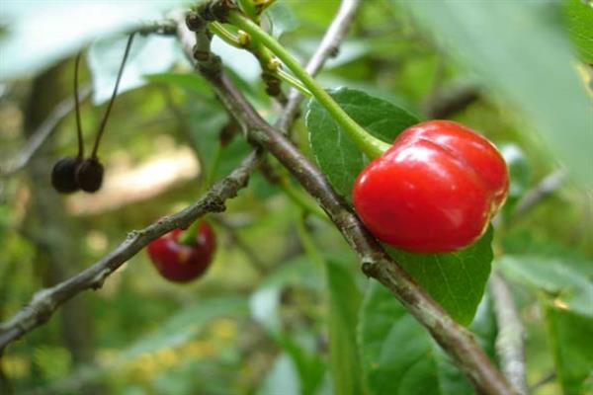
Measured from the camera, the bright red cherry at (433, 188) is 151 millimetres away.
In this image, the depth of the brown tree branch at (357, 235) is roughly 156 millimetres.
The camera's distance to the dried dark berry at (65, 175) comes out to 209 millimetres.
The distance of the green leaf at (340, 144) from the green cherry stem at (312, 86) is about 16 millimetres.
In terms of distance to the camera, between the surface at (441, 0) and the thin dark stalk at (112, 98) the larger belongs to the thin dark stalk at (112, 98).
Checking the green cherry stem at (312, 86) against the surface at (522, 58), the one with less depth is the surface at (522, 58).
